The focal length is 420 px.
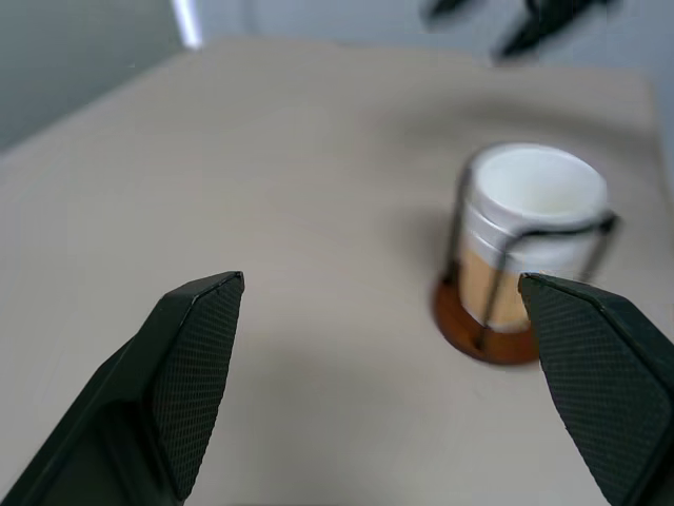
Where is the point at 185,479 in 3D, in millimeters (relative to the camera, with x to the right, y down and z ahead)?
(-26, 38, 70)

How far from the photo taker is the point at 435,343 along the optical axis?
0.31 metres

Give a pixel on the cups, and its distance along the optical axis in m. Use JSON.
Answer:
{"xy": [535, 217], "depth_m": 0.222}

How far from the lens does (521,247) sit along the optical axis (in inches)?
9.08

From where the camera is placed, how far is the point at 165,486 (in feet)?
0.22

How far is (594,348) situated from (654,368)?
13 mm

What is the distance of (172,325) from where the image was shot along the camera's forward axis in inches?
2.71

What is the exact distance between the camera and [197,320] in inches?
2.88

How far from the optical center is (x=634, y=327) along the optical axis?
6.9cm

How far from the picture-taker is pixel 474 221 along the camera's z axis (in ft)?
0.82

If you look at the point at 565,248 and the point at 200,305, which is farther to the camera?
the point at 565,248

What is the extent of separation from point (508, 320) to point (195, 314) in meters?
0.26

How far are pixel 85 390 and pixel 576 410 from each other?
0.09 metres

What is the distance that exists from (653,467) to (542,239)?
0.595ft

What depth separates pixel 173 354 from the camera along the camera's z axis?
0.210 feet

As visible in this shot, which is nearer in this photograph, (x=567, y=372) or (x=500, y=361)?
(x=567, y=372)

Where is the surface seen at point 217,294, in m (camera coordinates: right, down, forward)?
(-0.025, 0.008, 0.085)

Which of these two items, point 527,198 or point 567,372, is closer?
point 567,372

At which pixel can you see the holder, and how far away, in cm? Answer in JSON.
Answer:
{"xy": [484, 334], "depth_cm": 28.4}
